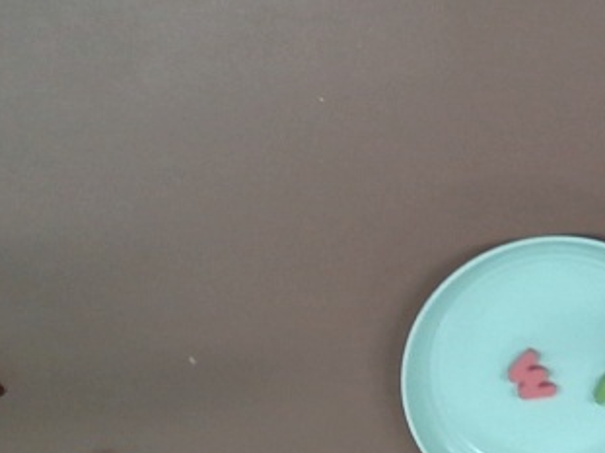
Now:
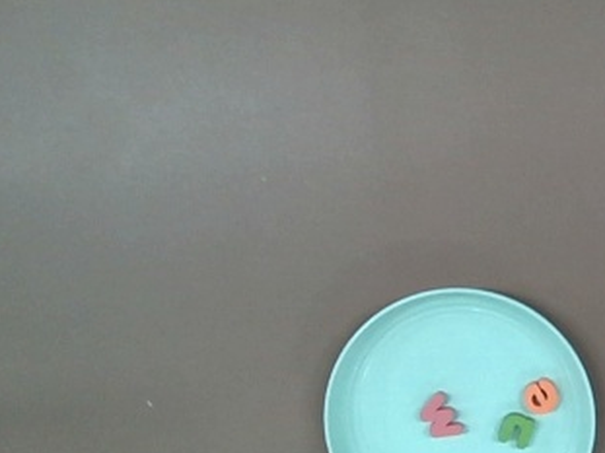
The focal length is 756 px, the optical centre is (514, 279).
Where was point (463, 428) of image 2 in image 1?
[556, 389]
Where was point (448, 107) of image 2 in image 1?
[550, 12]
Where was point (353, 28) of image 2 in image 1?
out of view
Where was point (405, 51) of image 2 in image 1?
out of view
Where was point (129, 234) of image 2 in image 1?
[158, 164]
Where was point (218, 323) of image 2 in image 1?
[270, 270]
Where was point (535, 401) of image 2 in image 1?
out of view
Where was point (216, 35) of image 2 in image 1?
out of view
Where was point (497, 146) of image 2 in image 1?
out of view
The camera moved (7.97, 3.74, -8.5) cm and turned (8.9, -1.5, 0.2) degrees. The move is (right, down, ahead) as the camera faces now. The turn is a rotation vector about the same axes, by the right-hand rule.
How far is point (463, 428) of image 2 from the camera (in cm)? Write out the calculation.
In image 1: (556, 389)
Lens distortion: small
Without the rotation = (556, 389) rotated by (-8.9, 1.5, -0.2) degrees = (578, 513)
Parallax in x = 578 - 463 = 115 px
Pixels from centre = 578 - 514 = 64 px
Depth = (focal length · move right - pixels from centre · move ahead) / parallax = (756 · 7.97 - 64 · (-8.5)) / 115 = (6025.32 - (-544)) / 115 = 6569.32 / 115 = 57.1 cm
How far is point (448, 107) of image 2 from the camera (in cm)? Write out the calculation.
In image 1: (550, 12)
Lens distortion: small
Without the rotation = (550, 12) rotated by (-8.9, 1.5, -0.2) degrees = (567, 138)
Parallax in x = 567 - 448 = 119 px
Pixels from centre = 567 - 514 = 53 px
Depth = (focal length · move right - pixels from centre · move ahead) / parallax = (756 · 7.97 - 53 · (-8.5)) / 119 = (6025.32 - (-450.5)) / 119 = 6475.82 / 119 = 54.4 cm
